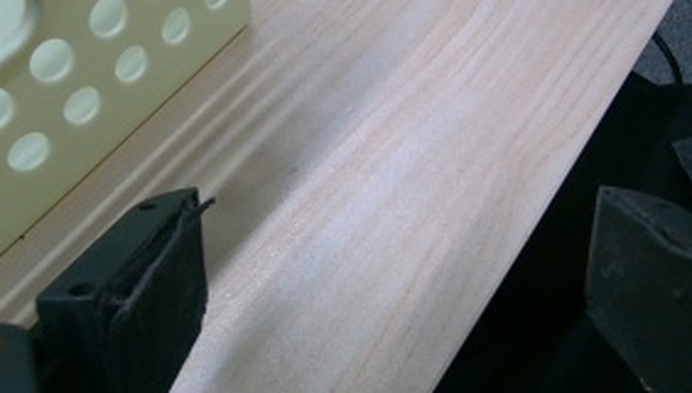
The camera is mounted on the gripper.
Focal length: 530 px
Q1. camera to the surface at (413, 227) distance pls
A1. Somewhere near 13.4 centimeters.

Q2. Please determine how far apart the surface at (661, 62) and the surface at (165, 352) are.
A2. roughly 144.4 centimeters

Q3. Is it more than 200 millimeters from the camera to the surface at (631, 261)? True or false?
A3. False.

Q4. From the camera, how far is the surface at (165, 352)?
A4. Estimated at 7.9 centimeters.

